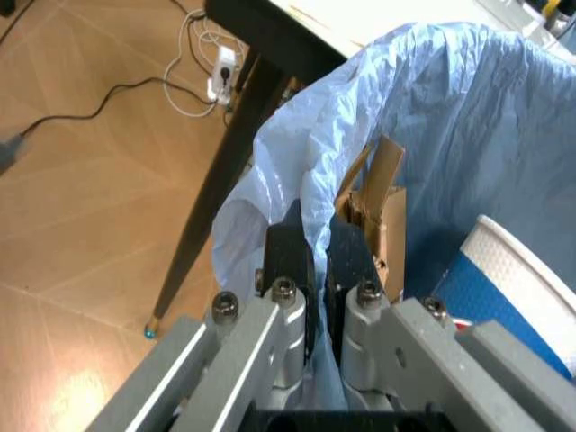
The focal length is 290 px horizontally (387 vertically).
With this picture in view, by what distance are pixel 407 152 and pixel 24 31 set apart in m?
1.325

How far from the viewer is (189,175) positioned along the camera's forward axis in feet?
3.449

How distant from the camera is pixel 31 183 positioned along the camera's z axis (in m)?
0.804

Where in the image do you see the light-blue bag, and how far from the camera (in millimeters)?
(450, 117), 172 millimeters

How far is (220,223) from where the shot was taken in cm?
15.9

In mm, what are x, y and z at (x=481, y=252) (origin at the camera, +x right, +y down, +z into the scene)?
(118, 15, 175)

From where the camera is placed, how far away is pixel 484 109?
0.561 feet

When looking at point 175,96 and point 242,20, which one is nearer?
point 242,20

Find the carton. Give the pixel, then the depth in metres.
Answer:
[379, 211], 0.163 metres

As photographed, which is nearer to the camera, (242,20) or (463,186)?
(463,186)

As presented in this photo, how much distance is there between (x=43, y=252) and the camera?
2.470 feet

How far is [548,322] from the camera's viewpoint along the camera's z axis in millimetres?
151

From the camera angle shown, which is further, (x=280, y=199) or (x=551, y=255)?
(x=551, y=255)

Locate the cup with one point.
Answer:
(503, 271)

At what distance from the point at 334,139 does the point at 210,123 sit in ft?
3.804

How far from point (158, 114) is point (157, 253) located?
435mm

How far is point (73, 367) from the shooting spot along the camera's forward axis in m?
0.688

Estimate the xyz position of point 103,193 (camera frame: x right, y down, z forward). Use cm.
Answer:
(-56.4, -5.9, 88.3)

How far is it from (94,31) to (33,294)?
79.2 centimetres

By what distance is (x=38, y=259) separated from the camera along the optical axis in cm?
74.2
